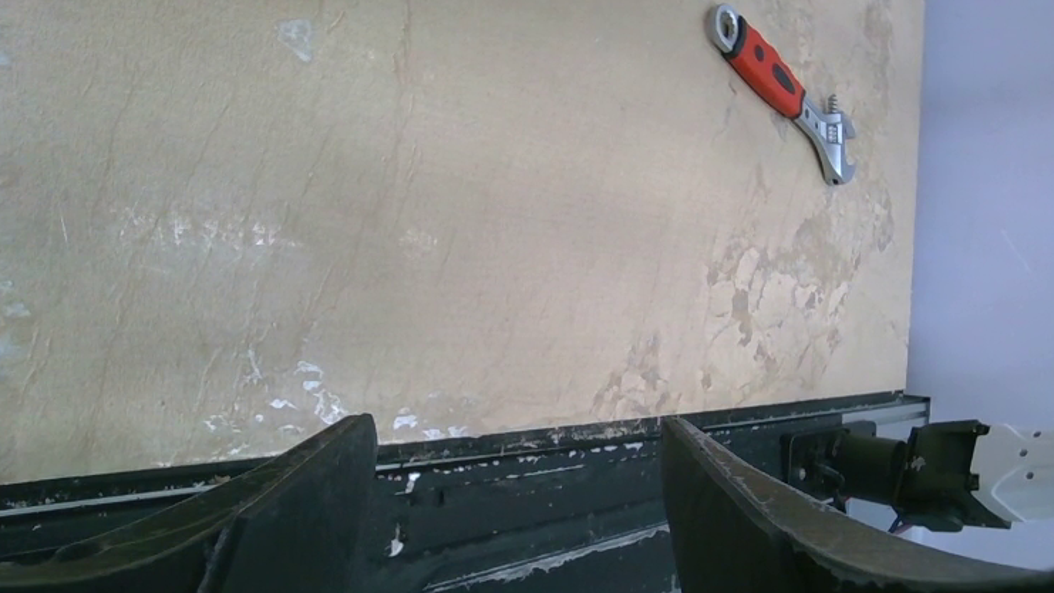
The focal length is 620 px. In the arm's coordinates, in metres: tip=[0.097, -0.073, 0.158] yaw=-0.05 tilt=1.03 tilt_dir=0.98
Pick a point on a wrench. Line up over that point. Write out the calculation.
Wrench: pixel (750, 54)
Where the gripper would land: (292, 378)
Error right in the image ≈ 0.341 m
Error up in the image ≈ 0.235 m
Image right, in the arm's axes = (cos(yaw), sin(yaw)) = (cos(-0.05), sin(-0.05)) = (0.999, -0.050)
Image up, in the arm's axes = (-sin(yaw), cos(yaw)) = (0.050, 0.999)
Move = error right × image right + error up × image up = 0.341 × (0.999, -0.050) + 0.235 × (0.050, 0.999) = (0.352, 0.218) m
New position = tip + move = (0.097, -0.073) + (0.352, 0.218) = (0.449, 0.145) m
Distance to move = √(0.352² + 0.218²) = 0.414 m
Lined up before the move (within 0.02 m)? 0.414 ≥ 0.02, so no
